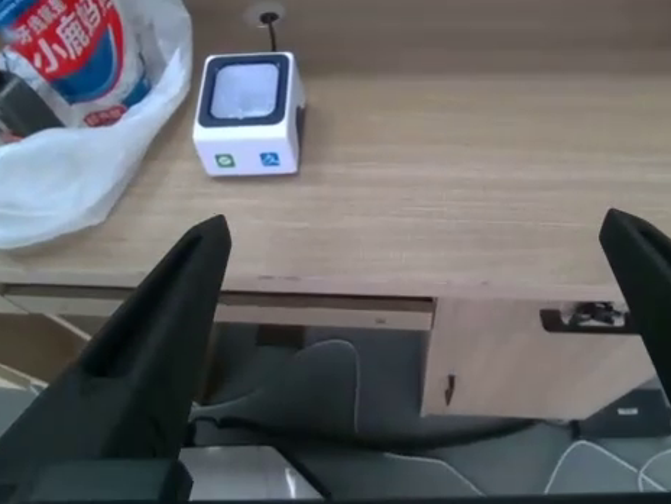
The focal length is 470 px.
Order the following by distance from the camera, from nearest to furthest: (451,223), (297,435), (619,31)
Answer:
(451,223), (619,31), (297,435)

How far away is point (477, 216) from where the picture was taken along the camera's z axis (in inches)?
17.54

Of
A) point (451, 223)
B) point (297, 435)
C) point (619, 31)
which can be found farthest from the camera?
point (297, 435)

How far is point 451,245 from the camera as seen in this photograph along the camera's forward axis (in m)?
0.43

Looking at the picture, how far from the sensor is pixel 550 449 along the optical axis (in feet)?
3.22

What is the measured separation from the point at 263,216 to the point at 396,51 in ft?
0.91

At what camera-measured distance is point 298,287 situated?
1.450 feet

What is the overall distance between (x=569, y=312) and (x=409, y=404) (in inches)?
24.45

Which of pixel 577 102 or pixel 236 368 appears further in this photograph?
pixel 236 368

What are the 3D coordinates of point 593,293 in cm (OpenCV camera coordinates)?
(23.7, 3.8, 41.4)

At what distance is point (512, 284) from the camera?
0.41 m

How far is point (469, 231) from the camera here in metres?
0.44

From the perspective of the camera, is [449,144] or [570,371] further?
[570,371]

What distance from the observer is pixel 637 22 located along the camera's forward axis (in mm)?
570

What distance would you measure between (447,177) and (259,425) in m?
0.78

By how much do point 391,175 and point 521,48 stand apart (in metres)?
0.26

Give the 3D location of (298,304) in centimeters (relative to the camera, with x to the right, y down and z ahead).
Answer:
(-3.7, 5.5, 50.5)

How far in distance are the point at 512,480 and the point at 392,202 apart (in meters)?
0.80

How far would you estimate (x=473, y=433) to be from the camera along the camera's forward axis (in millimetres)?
1008

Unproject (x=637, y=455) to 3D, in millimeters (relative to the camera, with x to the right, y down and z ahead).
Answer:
(634, 427, 935)

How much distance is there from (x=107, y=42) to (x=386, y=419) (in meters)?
0.84

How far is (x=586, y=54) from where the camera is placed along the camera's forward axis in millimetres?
548

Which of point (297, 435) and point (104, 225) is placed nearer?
point (104, 225)
